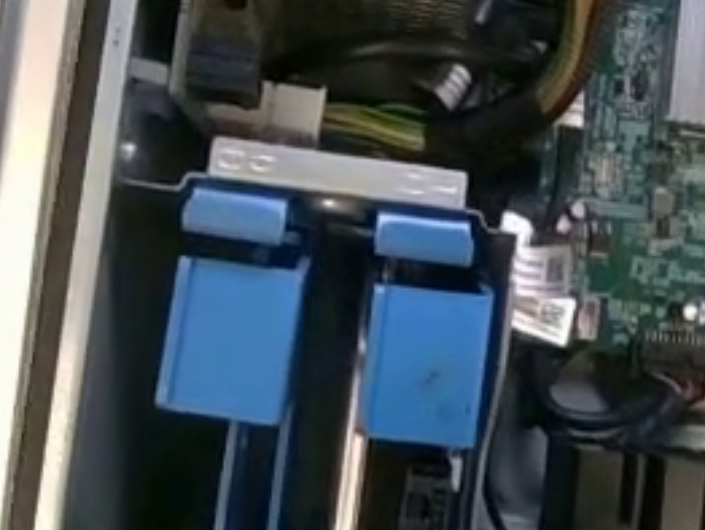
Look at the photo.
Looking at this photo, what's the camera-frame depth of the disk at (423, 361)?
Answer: The disk at (423, 361) lies at roughly 17.9 centimeters from the camera.
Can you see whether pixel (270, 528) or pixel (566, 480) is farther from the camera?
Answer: Of the pair pixel (270, 528) and pixel (566, 480), the one farther out is pixel (566, 480).
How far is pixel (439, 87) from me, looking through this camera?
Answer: Pixel (439, 87) is at a depth of 26.2 centimeters.
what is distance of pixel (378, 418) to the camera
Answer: By my estimate, pixel (378, 418) is 17.8 centimeters from the camera.
